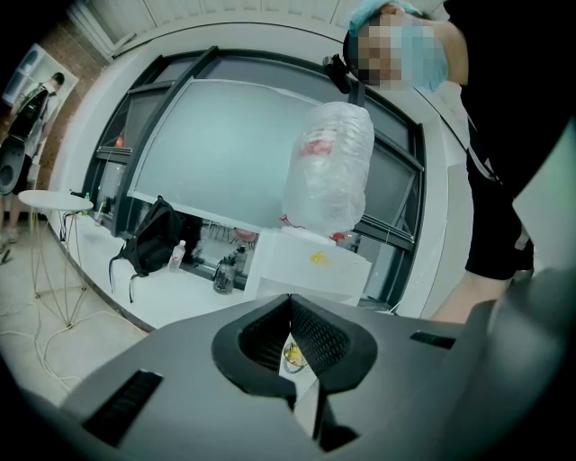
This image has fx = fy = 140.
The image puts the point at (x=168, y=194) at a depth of 0.854 meters.
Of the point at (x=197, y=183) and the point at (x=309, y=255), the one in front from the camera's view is the point at (x=309, y=255).
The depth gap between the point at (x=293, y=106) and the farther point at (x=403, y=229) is 0.293 meters.
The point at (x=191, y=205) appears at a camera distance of 0.887 meters.
